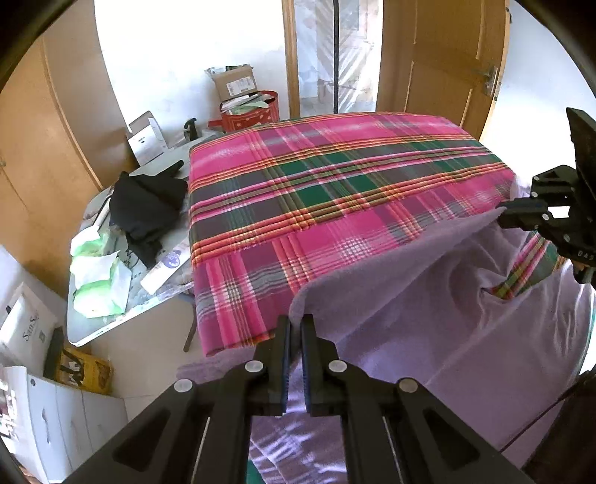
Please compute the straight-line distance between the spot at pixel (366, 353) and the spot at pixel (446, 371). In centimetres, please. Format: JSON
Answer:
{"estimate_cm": 8.1}
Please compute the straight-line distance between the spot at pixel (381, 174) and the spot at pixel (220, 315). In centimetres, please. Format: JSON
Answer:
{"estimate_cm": 29.7}
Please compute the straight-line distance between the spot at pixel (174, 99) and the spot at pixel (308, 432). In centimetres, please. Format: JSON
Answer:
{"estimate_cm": 137.3}
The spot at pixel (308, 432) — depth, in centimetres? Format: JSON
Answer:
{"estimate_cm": 13.7}
